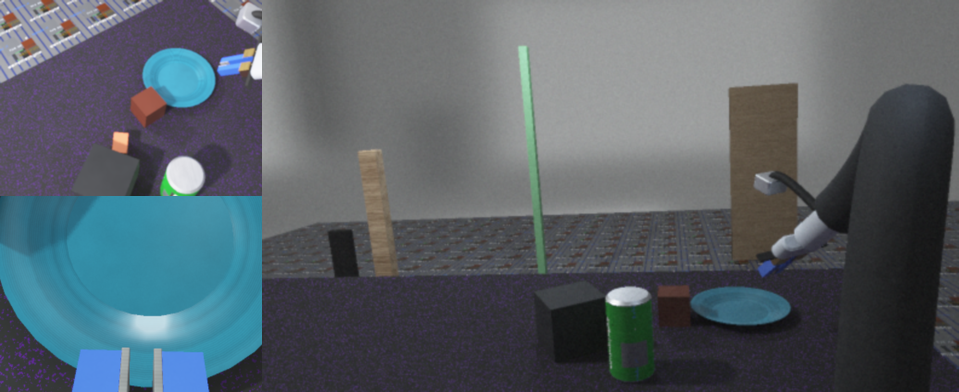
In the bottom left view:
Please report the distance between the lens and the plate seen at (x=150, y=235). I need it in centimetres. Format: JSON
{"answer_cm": 25.4}

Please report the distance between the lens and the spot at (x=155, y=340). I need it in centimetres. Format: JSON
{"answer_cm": 23.3}

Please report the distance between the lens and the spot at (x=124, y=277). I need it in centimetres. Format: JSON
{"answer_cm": 24.8}

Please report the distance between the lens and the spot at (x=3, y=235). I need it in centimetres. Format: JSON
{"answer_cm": 23.9}

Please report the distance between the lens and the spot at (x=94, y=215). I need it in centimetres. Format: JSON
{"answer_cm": 25.6}

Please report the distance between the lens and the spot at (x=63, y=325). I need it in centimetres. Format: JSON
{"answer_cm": 23.1}

